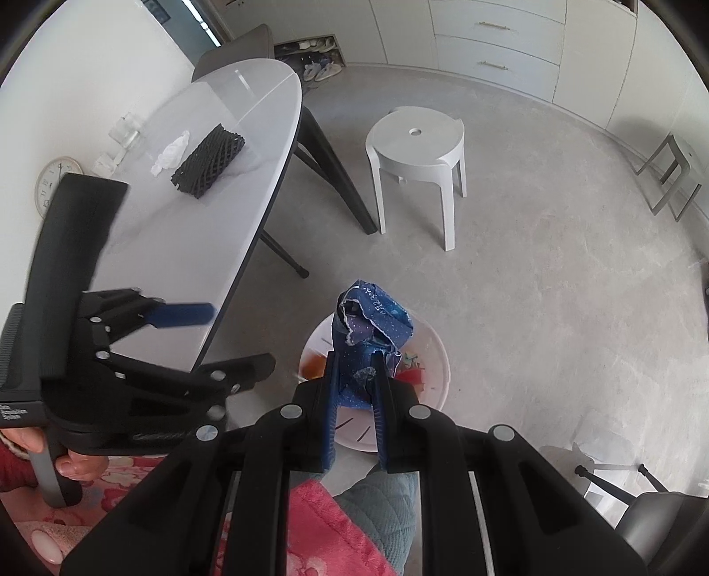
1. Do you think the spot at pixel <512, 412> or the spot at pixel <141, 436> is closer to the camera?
From the camera's viewpoint, the closer of the spot at pixel <512, 412> and the spot at pixel <141, 436> is the spot at pixel <141, 436>.
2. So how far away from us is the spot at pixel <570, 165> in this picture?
The distance between the lens and the spot at pixel <570, 165> is 0.970 meters.
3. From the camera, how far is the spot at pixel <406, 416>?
Looking through the camera, the spot at pixel <406, 416> is about 0.074 meters away.
